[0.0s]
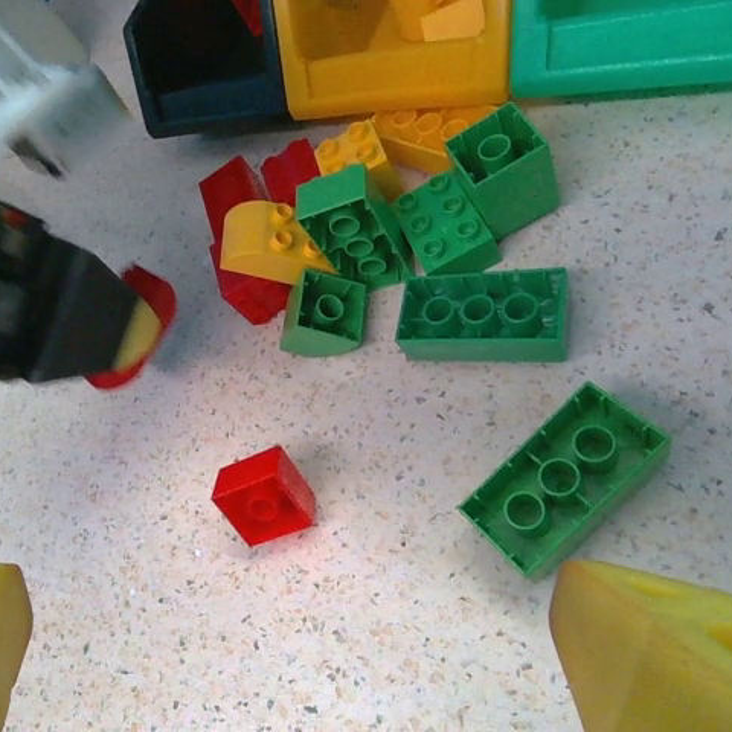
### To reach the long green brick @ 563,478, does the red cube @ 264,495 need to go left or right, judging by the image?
Right

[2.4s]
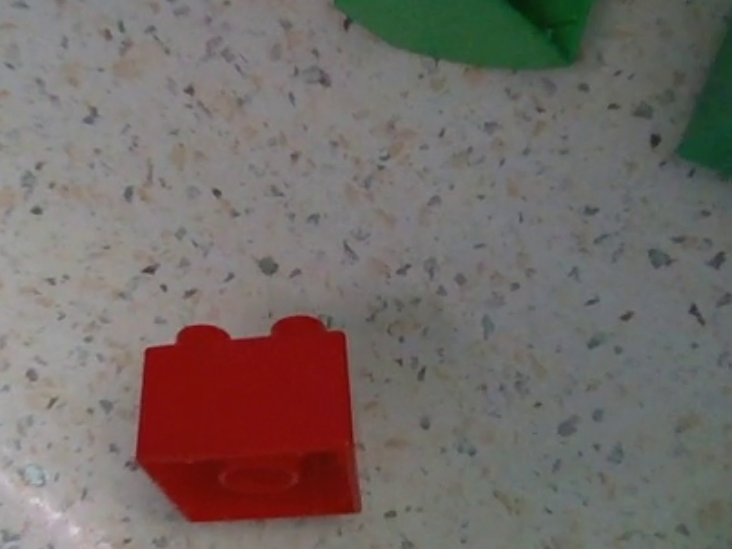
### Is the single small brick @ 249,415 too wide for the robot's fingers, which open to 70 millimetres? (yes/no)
No

